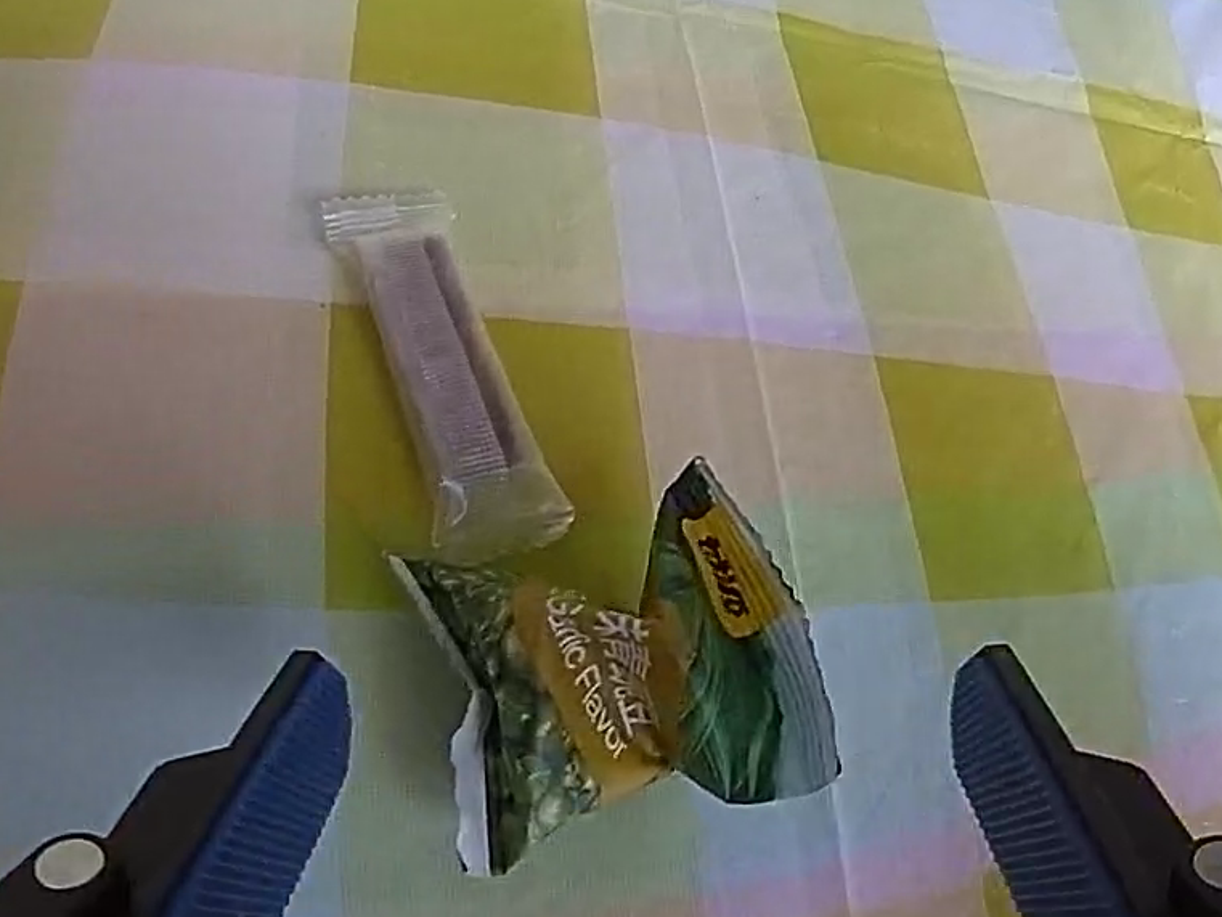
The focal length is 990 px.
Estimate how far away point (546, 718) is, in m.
0.13
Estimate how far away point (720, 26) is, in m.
0.25
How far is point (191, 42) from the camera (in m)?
0.18
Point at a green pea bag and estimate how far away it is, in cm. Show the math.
Location: (590, 704)
Edges: (471, 700), (803, 613)
Apparent size = sqrt((803 - 471)^2 + (700 - 613)^2) = 343 px
Actual size ≈ 4.9 cm
Distance = focal length * actual size / apparent size = 990 * 4.9 / 343 = 14.1 cm
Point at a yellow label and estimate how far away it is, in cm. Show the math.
Location: (742, 588)
Edges: (705, 514), (762, 628)
Apparent size = sqrt((762 - 705)^2 + (628 - 514)^2) = 127 px
Actual size ≈ 1.8 cm
Distance = focal length * actual size / apparent size = 990 * 1.8 / 127 = 14.0 cm
